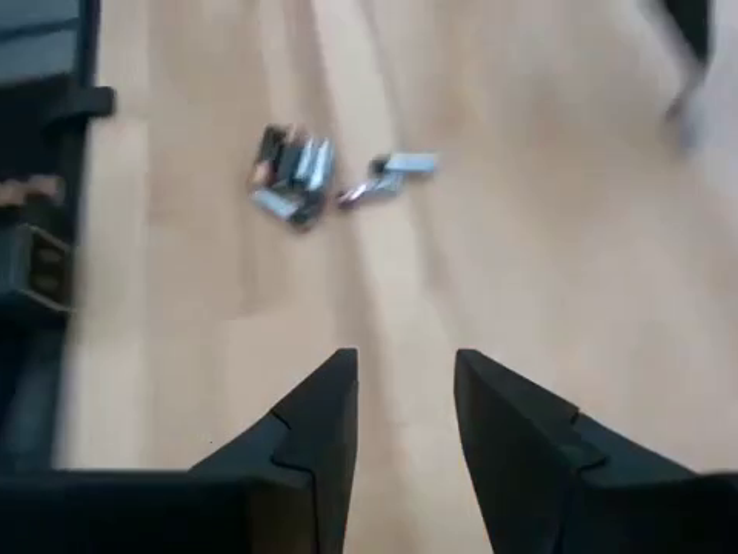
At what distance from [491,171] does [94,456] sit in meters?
0.297

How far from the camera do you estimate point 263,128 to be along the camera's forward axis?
0.364 m

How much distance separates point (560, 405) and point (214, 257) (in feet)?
0.902

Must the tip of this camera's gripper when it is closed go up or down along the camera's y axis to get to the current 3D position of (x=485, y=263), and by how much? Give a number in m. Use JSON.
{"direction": "up", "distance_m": 0.027}

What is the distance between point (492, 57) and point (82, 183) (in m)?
0.319

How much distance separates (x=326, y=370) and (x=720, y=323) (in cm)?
28.9

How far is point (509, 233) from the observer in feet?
1.047

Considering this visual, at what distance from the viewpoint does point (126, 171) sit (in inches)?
13.82

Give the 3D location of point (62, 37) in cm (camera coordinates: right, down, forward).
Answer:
(-25.9, -20.2, 41.4)

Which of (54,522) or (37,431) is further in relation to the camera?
(37,431)

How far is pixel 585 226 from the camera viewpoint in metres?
0.319

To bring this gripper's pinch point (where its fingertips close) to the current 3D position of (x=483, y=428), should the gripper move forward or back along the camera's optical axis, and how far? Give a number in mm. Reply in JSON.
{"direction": "back", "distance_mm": 22}

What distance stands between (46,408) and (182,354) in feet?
0.263

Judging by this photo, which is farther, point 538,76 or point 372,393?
point 538,76

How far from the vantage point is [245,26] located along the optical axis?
0.413 meters

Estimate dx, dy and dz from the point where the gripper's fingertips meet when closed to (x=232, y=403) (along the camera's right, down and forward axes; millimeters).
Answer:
(-85, 52, 167)

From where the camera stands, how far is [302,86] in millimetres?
380

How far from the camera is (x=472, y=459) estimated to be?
0.094m

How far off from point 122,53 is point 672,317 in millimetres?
447

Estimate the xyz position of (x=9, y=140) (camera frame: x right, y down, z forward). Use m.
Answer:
(-0.270, -0.102, 0.367)

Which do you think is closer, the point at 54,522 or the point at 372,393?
the point at 54,522

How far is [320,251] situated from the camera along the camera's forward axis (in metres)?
0.317

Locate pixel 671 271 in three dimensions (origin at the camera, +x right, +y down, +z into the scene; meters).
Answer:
(0.184, -0.003, 0.304)

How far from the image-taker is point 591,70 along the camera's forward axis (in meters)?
0.379

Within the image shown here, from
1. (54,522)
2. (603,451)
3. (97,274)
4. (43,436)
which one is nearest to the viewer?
(54,522)

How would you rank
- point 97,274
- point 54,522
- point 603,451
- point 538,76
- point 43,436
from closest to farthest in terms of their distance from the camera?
point 54,522, point 603,451, point 43,436, point 97,274, point 538,76

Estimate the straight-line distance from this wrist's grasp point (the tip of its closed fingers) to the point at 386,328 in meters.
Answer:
0.185
